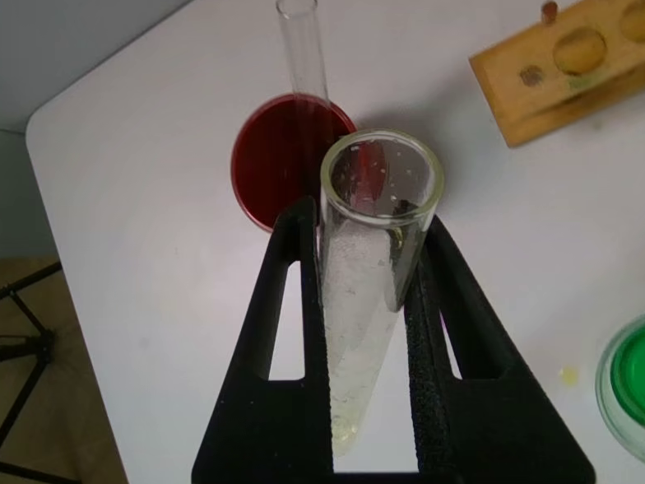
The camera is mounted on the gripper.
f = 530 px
[request] how far away is the yellow drop near x=567, y=373 from the camera in this shot
[reply] 334 millimeters.
[request] how far away is the red cup near x=276, y=156 from the camera in this shot
[reply] 345 millimeters.
[request] how far away is the surface at x=81, y=64 from the camera in this shot
[reply] 461 millimeters.
[request] how far away is the surface at x=512, y=222 from the camera in this shot
[reply] 346 millimeters.
[request] how far away is the surface at x=379, y=270 from the camera in this shot
[reply] 107 millimeters.
[request] how far away is the surface at x=574, y=272 from the camera in this shot
[reply] 332 millimeters.
